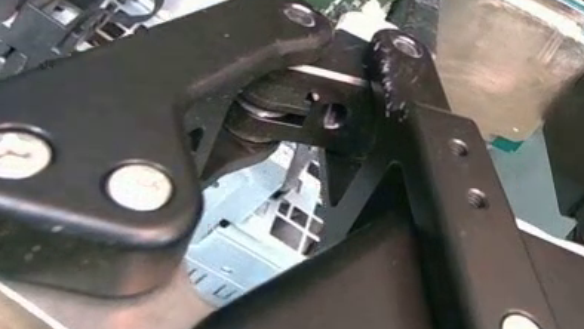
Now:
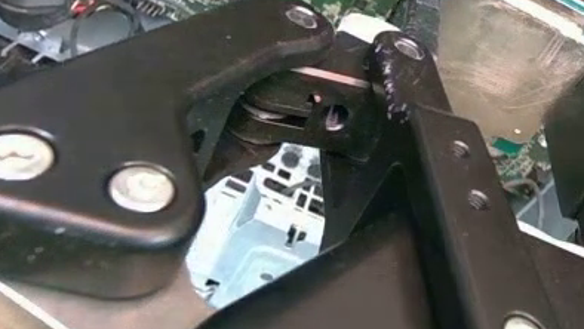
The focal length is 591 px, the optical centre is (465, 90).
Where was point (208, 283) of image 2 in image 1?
hidden
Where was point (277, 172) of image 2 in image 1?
hidden
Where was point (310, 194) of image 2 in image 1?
hidden
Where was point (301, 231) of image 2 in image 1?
hidden
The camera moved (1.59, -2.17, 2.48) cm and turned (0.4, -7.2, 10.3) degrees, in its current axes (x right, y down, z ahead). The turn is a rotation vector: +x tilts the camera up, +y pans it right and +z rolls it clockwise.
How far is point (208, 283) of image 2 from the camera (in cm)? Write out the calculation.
Same point in image 1: hidden, so can't triangulate
Estimated depth ≈ 28.2 cm
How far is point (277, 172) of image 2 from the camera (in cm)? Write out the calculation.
Same point in image 1: hidden, so can't triangulate
Estimated depth ≈ 34.3 cm
